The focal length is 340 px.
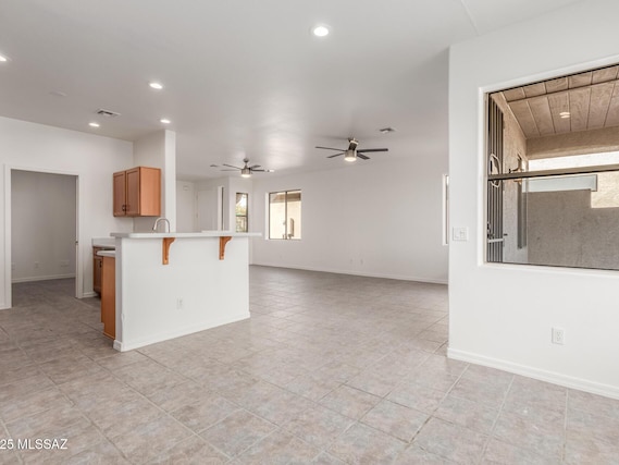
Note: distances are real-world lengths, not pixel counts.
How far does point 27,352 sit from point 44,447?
1.86 m

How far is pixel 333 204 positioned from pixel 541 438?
740 cm

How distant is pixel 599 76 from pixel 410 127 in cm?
268

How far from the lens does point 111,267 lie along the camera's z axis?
3701mm

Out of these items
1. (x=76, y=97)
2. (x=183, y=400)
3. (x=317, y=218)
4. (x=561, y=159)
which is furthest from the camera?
(x=317, y=218)

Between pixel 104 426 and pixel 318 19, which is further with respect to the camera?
pixel 318 19

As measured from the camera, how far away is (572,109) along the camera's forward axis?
141 inches

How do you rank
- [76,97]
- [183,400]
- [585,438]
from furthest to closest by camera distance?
[76,97] → [183,400] → [585,438]

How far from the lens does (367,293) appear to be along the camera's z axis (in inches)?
237

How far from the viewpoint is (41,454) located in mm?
1776

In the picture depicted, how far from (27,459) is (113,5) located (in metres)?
2.87

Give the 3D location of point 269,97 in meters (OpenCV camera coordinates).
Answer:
(-0.49, -1.65, 4.14)

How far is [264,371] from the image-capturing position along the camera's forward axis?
9.01 ft

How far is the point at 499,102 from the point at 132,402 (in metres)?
4.15

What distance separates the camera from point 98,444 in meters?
1.85

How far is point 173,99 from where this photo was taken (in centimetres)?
420

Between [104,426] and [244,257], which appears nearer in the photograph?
[104,426]

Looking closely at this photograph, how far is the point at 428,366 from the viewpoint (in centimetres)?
281

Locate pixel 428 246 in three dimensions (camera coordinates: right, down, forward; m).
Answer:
(2.58, 0.31, 7.20)

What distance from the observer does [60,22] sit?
269cm

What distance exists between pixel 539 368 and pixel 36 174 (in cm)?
992

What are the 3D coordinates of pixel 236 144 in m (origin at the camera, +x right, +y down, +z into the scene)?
(-1.36, -1.65, 6.36)

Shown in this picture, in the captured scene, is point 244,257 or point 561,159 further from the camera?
point 244,257
